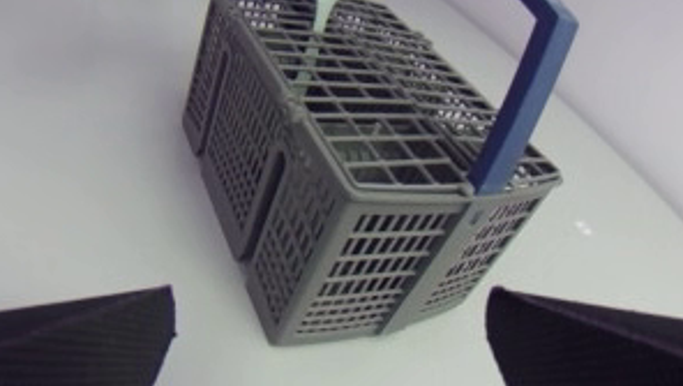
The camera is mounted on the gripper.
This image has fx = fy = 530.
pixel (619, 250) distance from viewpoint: 50 cm
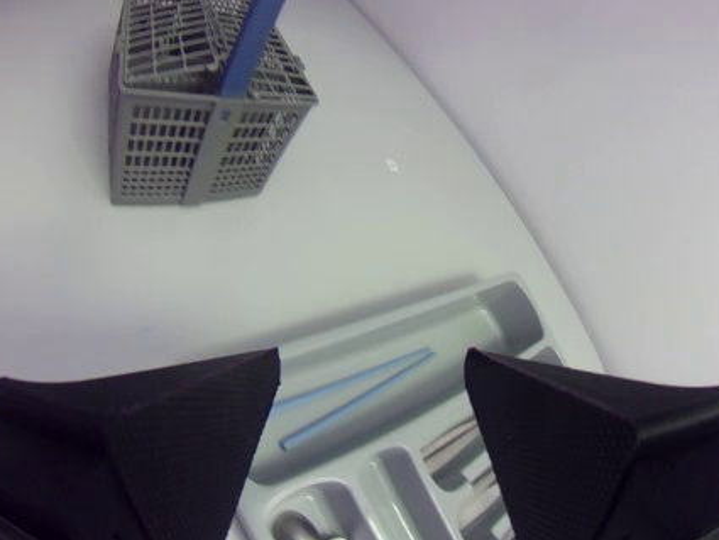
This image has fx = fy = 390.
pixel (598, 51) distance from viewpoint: 48 cm
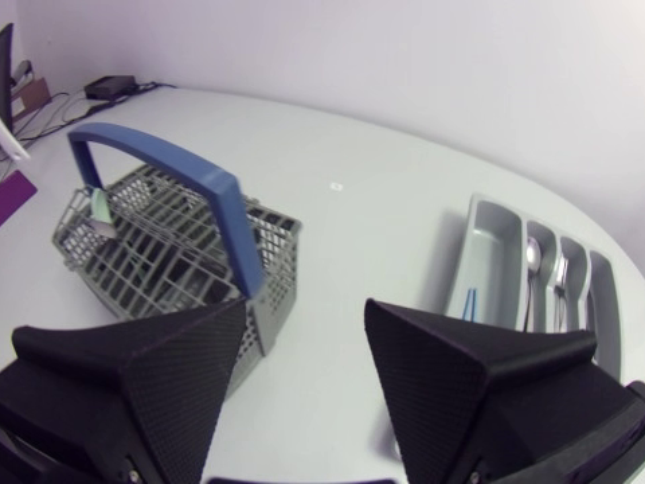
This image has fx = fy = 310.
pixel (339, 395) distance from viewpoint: 27 cm
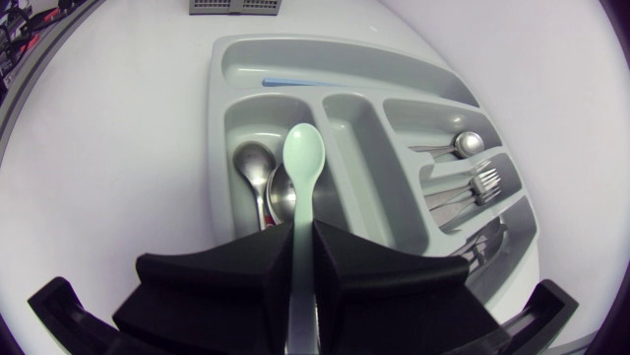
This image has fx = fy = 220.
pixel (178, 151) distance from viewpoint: 14 cm
